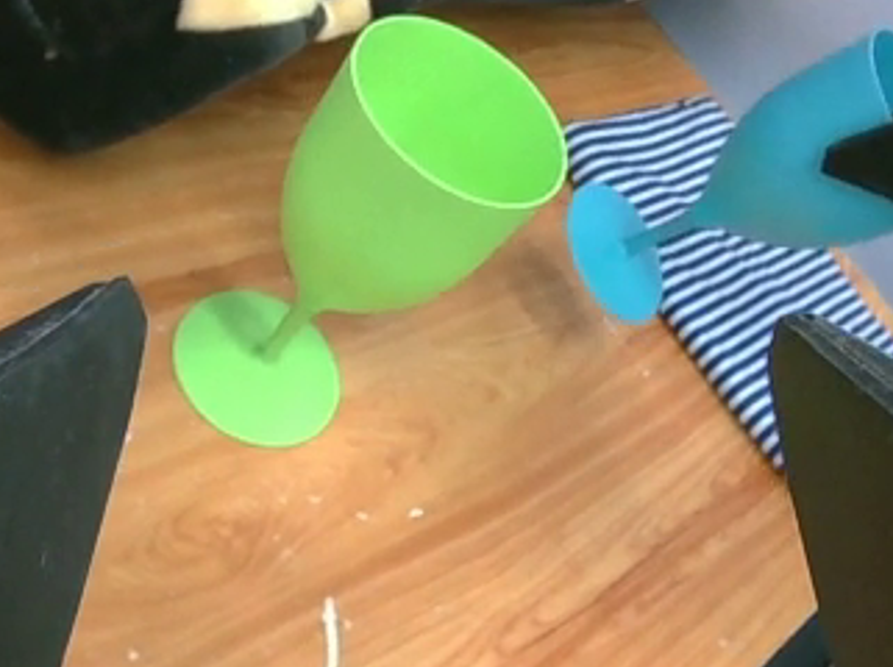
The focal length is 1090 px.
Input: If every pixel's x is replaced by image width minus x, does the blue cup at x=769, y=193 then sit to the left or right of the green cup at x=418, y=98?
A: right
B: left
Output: B
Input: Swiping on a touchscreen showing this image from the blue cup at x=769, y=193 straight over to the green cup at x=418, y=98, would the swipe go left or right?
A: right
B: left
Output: B
